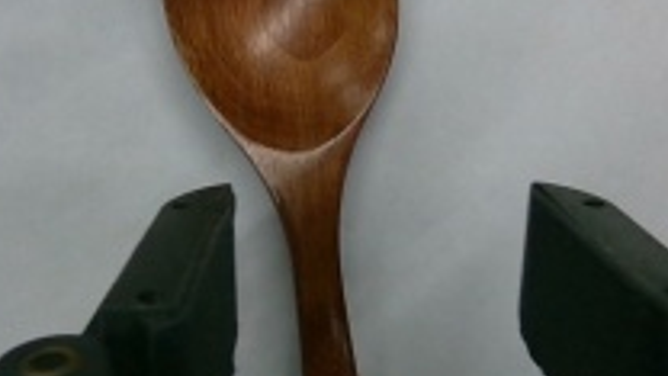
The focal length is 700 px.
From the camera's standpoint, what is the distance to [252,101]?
122 millimetres

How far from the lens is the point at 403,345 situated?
5.23 inches

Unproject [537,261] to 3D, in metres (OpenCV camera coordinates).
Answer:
(0.028, 0.010, 0.094)

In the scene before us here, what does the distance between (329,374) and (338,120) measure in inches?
1.79

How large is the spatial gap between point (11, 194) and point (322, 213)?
0.057 meters

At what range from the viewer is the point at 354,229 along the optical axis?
13.2 centimetres

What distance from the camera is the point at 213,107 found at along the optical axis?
0.400ft

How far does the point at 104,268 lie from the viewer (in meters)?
0.127

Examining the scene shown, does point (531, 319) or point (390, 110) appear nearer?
point (531, 319)

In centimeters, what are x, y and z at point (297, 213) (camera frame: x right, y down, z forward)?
(-0.7, 0.5, 12.4)

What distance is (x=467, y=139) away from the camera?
13.5 cm

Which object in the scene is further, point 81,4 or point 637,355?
point 81,4

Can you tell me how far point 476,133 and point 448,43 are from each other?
0.060ft

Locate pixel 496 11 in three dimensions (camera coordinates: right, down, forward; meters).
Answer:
(0.032, -0.034, 0.136)

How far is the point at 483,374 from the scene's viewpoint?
0.134 meters

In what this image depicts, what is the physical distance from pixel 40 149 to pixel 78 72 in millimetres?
16

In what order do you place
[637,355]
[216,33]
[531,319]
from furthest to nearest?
[216,33] → [531,319] → [637,355]

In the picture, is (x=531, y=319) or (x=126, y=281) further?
(x=531, y=319)

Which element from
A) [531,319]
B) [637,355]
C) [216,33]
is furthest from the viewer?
[216,33]

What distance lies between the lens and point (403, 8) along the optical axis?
0.134 meters

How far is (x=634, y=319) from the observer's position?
0.074 metres

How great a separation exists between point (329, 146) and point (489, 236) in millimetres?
37

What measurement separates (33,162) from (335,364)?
66 mm
